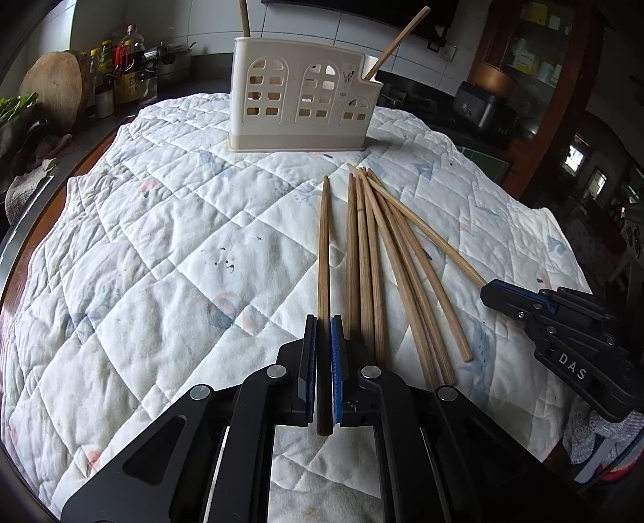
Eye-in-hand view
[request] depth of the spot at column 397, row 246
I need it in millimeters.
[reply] 200
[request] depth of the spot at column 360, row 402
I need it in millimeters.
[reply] 66
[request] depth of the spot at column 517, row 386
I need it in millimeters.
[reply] 129
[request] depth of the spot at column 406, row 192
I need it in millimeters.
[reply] 276
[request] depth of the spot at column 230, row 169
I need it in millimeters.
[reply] 239
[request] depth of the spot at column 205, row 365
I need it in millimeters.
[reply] 114
